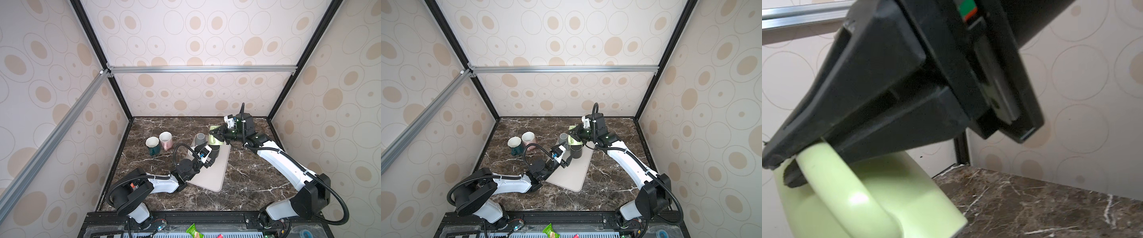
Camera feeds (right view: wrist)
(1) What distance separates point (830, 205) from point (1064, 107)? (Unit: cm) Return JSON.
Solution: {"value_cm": 63.1}
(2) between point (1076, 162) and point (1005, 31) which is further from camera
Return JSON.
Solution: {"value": "point (1076, 162)"}
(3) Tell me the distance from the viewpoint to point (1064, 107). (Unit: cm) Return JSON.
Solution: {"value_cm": 64.8}
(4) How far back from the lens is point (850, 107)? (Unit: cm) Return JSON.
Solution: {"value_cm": 9.0}
